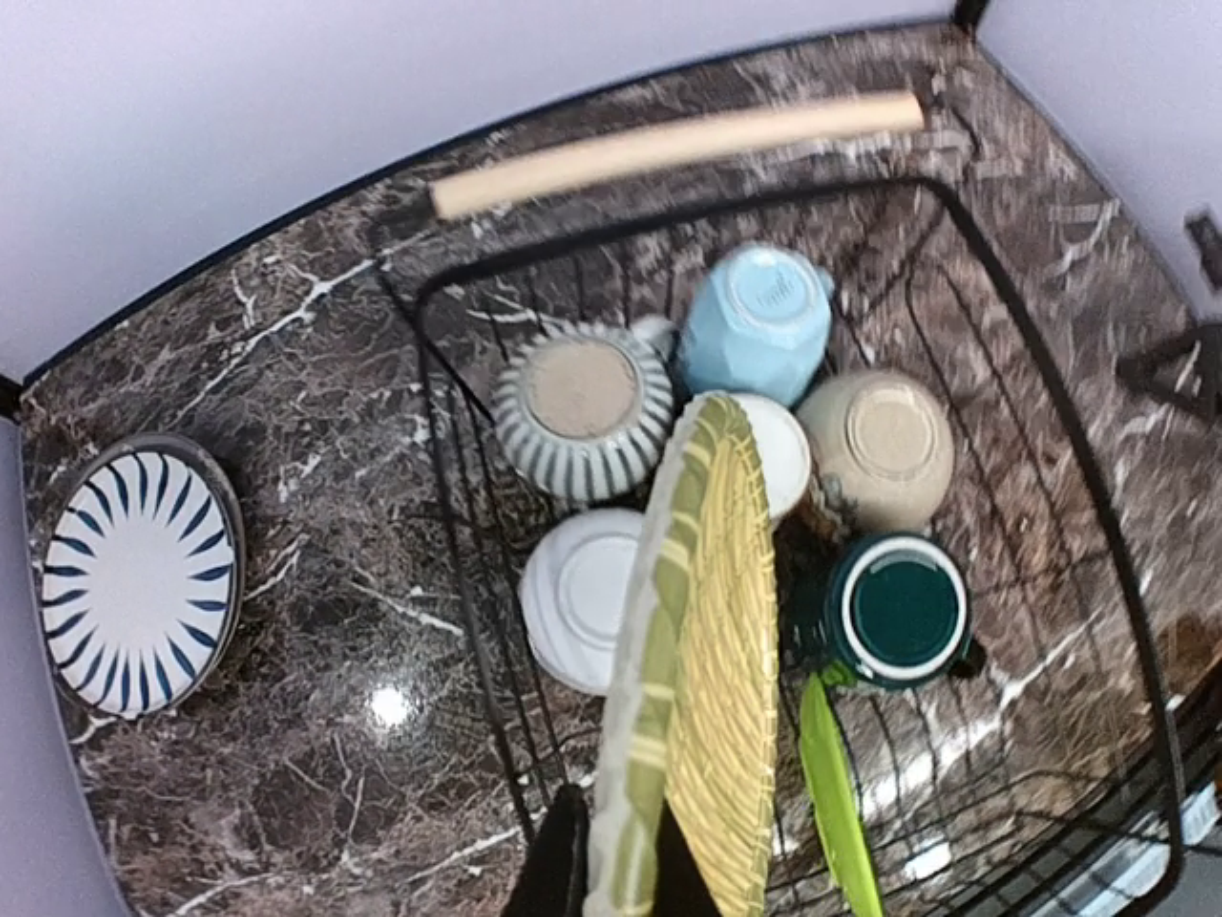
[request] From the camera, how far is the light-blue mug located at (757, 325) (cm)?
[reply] It's about 31 cm away.
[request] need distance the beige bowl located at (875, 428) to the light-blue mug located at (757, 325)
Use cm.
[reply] Estimated: 10 cm.
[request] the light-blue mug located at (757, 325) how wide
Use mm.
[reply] Approximately 71 mm.
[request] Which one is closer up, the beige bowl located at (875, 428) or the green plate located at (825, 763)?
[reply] It's the green plate.
